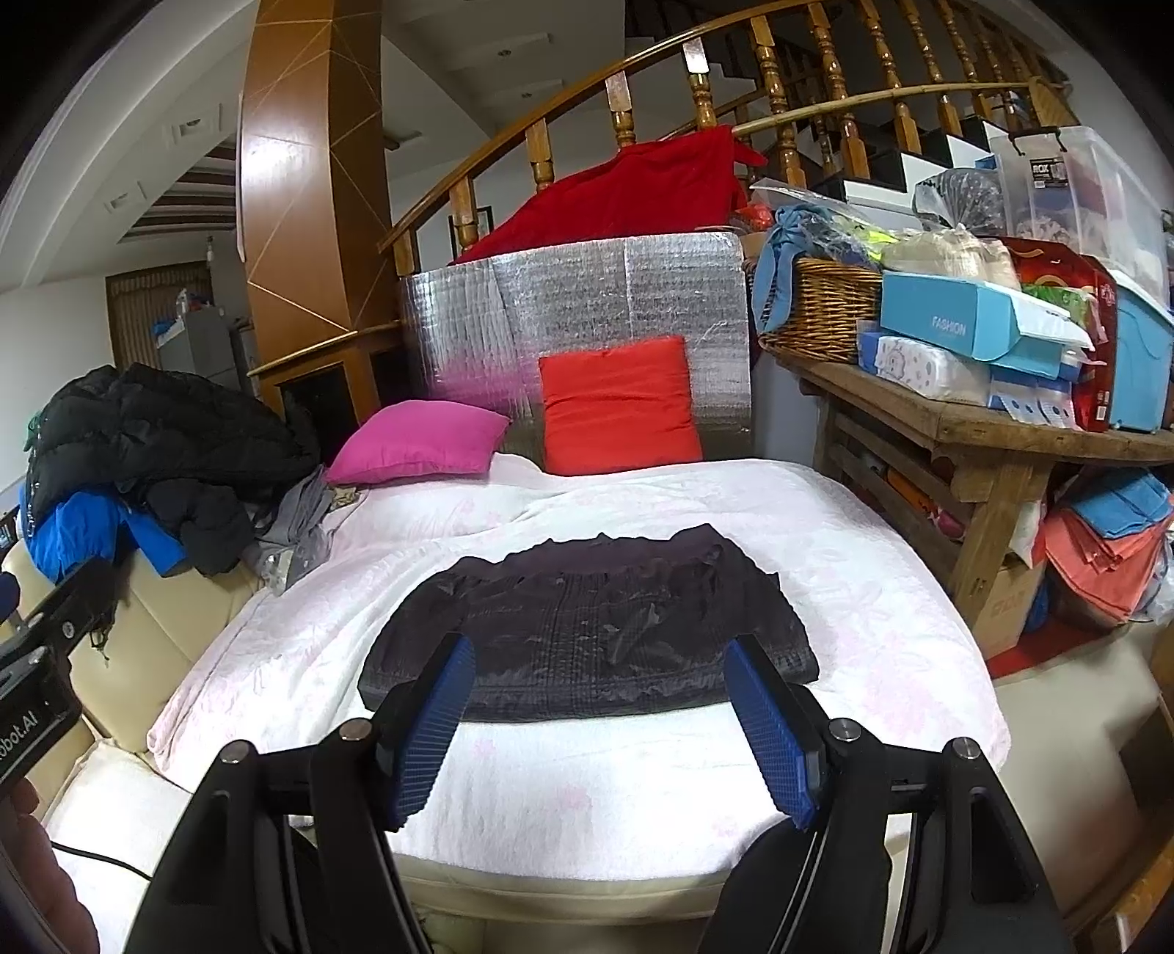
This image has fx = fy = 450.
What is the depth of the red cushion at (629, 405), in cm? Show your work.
Physical span ≈ 37.8 cm
Edges: (544, 417), (691, 397)
Span in pixels = sqrt((691 - 544)^2 + (417 - 397)^2) = 148 px
Distance from the camera = focal length * physical span / span in pixels = 450 * 37.8 / 148 = 114.9 cm
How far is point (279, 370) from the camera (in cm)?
100.7
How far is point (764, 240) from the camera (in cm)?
73.9
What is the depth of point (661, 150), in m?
0.913
